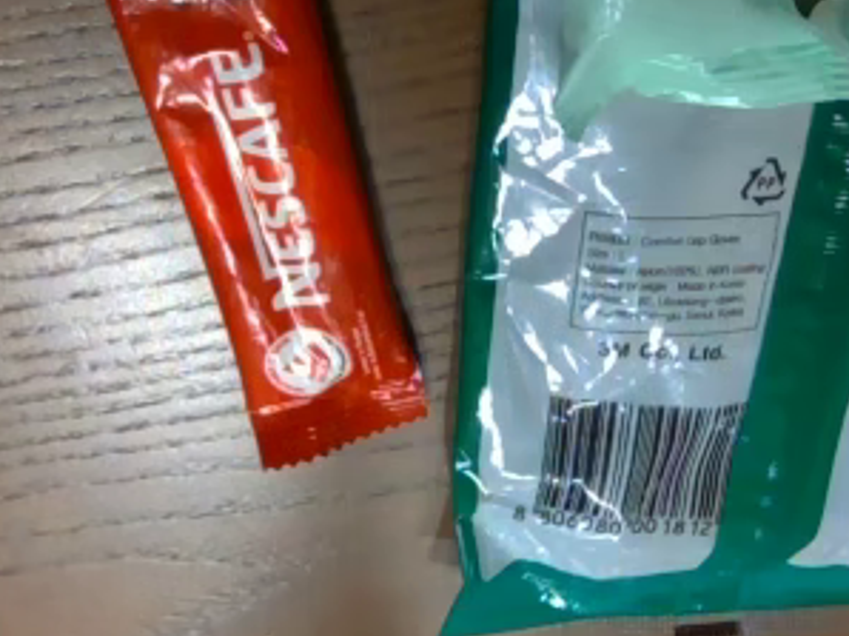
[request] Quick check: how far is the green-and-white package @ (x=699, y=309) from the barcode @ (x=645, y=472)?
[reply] Approximately 1.4 in
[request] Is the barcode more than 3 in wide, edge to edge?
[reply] No
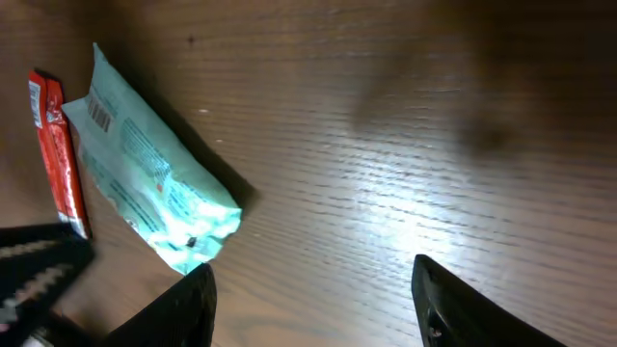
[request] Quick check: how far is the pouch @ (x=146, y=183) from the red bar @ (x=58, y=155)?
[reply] Approximately 5.0 in
